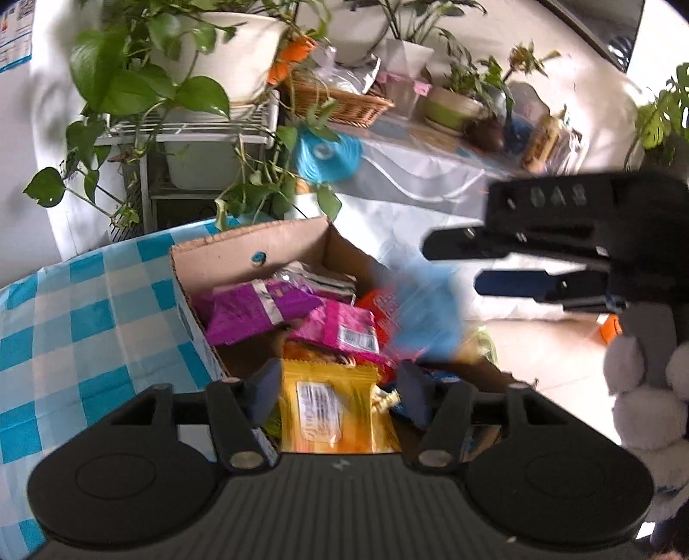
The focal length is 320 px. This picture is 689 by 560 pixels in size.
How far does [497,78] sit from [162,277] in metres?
0.759

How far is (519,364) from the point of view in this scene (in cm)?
76.2

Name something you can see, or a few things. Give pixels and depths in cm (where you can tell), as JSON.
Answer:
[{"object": "wire rack", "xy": [194, 129]}, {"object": "yellow waffle packet", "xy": [336, 414], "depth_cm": 19.0}, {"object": "blue-and-white checked tablecloth", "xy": [65, 323], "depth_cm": 25.8}, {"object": "long white-covered table", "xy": [431, 172], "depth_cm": 50.0}, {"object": "open cardboard box", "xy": [241, 254], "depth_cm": 31.0}]

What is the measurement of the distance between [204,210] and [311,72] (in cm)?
46.6

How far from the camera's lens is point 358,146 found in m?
0.451

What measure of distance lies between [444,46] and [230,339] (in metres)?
0.778

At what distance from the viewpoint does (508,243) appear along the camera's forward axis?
0.114 metres

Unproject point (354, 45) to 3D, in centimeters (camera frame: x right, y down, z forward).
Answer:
(3.2, -57.3, 59.5)

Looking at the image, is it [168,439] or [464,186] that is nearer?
[168,439]

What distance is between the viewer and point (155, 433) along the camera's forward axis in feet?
0.206

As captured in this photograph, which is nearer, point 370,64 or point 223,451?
point 223,451

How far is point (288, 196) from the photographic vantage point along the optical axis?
1.458ft

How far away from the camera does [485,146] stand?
25.57 inches

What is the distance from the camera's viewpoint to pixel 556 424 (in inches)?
2.58

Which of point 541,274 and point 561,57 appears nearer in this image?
point 541,274

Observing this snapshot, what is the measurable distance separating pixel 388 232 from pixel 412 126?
263mm

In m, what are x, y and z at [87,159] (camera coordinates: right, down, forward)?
(-0.283, -0.146, 0.252)

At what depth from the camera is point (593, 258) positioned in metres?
0.094
